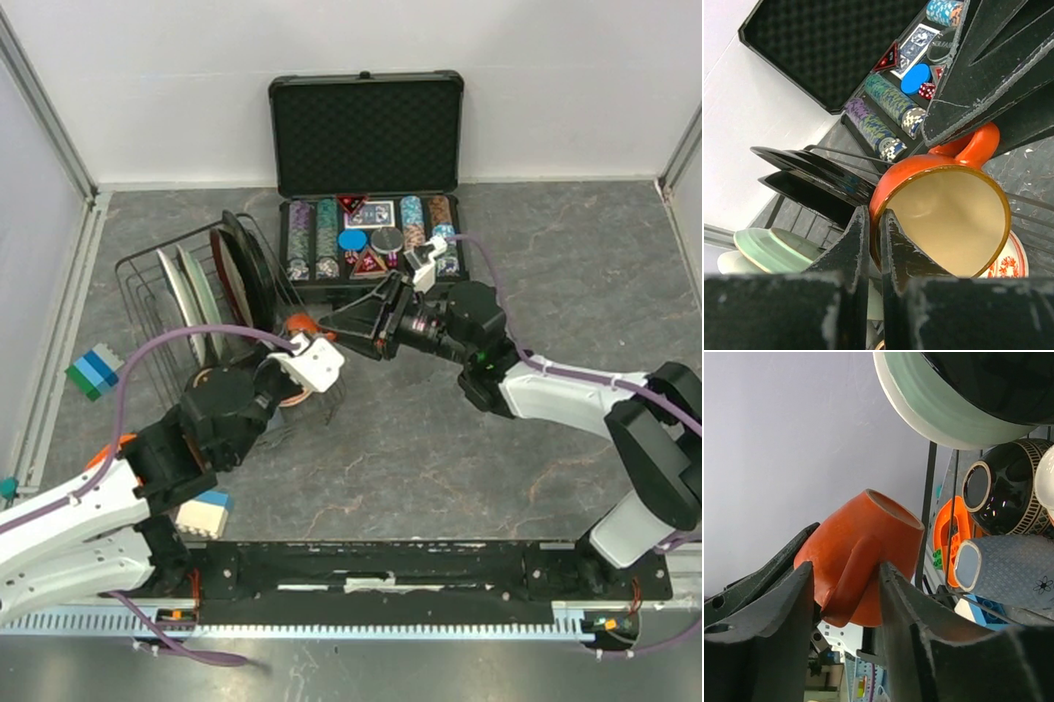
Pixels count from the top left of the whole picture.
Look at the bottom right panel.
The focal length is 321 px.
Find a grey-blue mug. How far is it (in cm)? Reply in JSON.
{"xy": [1018, 570], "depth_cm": 25.8}
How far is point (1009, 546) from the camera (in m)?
0.267
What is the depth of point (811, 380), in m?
0.590
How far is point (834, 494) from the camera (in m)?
0.704
